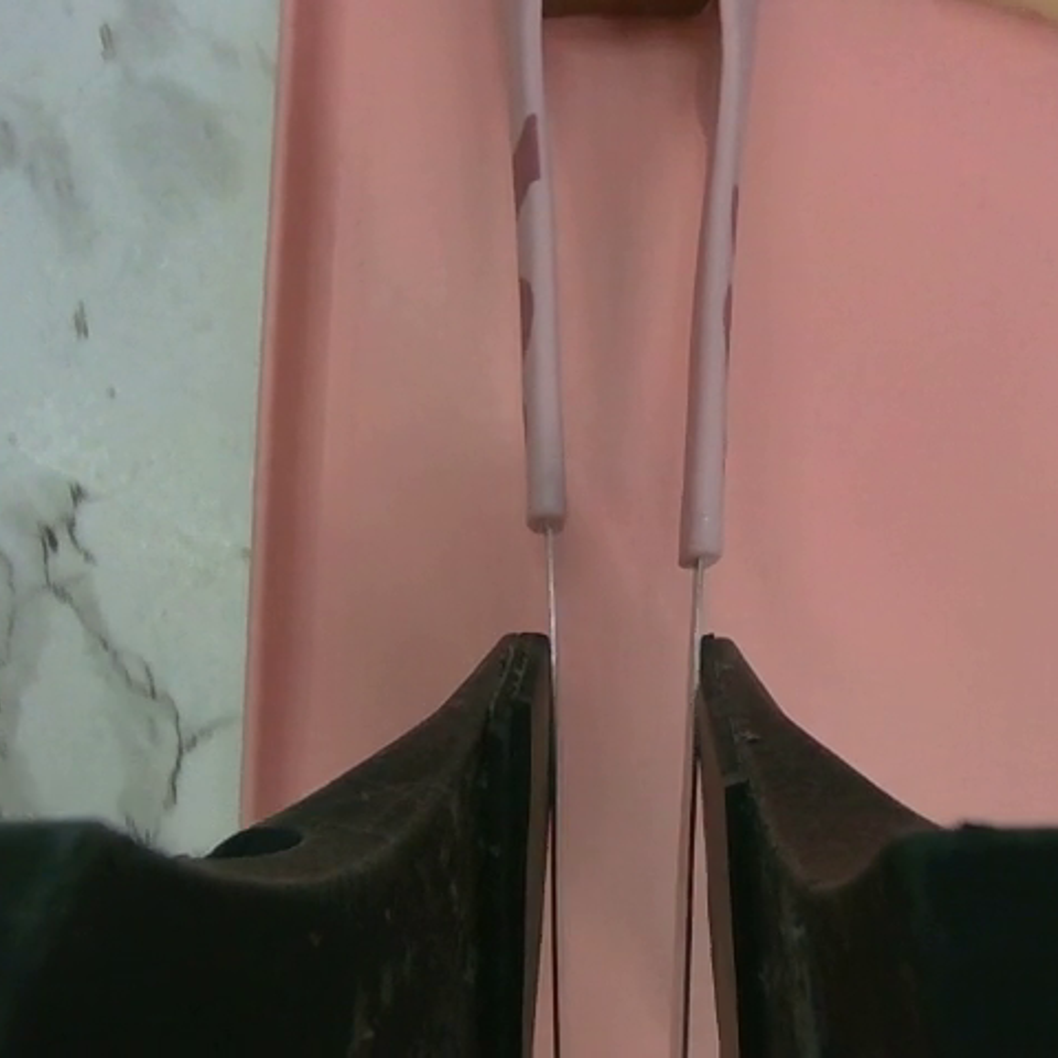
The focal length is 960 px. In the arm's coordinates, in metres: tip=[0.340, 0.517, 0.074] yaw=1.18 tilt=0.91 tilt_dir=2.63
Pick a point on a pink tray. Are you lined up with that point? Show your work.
Pink tray: at (1015, 578)
Spot straight below the gripper: (600, 632)
Error right in the picture ≈ 0.090 m
Error up in the picture ≈ 0.009 m
Picture right, in the arm's axes = (cos(yaw), sin(yaw)) = (cos(1.18), sin(1.18)) = (0.381, 0.925)
Picture up, in the arm's axes = (-sin(yaw), cos(yaw)) = (-0.925, 0.381)
Move = error right * picture right + error up * picture up = 0.090 * (0.381, 0.925) + 0.009 * (-0.925, 0.381) = (0.026, 0.087) m
Goal = tip + move = (0.340, 0.517) + (0.026, 0.087) = (0.366, 0.604) m
Length of the move = sqrt(0.026^2 + 0.087^2) = 0.091 m
Lined up (within 0.02 m)? 0.091 >= 0.02, so no
